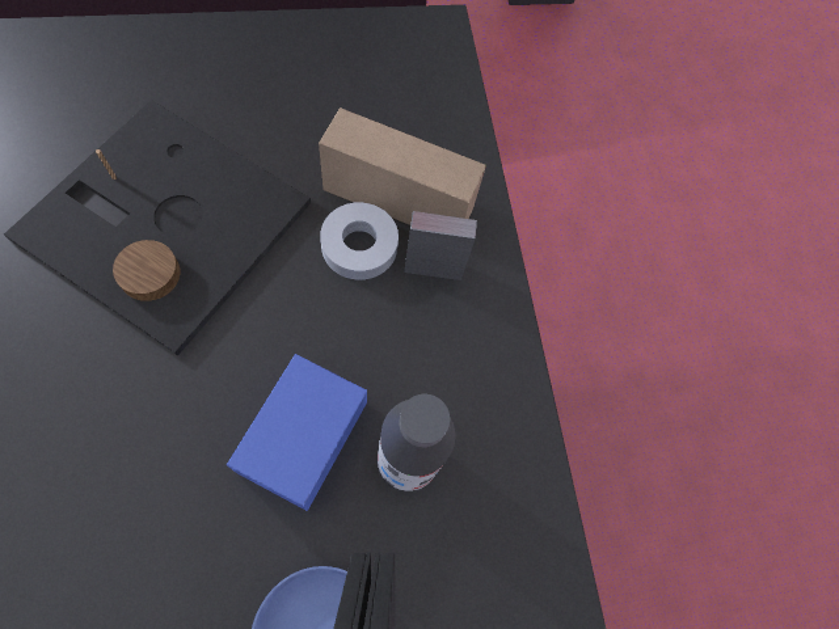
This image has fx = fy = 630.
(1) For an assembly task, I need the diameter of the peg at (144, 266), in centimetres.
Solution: 5.2cm.
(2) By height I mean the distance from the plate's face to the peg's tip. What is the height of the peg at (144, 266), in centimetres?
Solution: 1.5cm.
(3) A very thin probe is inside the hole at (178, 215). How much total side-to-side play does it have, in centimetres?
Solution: 4.4cm.
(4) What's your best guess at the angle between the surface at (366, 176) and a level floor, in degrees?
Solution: 90°.
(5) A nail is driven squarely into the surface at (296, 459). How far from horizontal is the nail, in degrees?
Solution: 90°.
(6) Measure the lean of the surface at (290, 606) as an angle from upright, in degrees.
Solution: 90°.
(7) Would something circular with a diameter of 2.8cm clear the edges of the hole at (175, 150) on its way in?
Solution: No.
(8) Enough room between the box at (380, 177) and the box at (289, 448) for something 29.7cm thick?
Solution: No.
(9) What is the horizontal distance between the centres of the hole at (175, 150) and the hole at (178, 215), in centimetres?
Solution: 7.3cm.
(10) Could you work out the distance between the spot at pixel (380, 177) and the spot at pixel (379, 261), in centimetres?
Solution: 7.4cm.
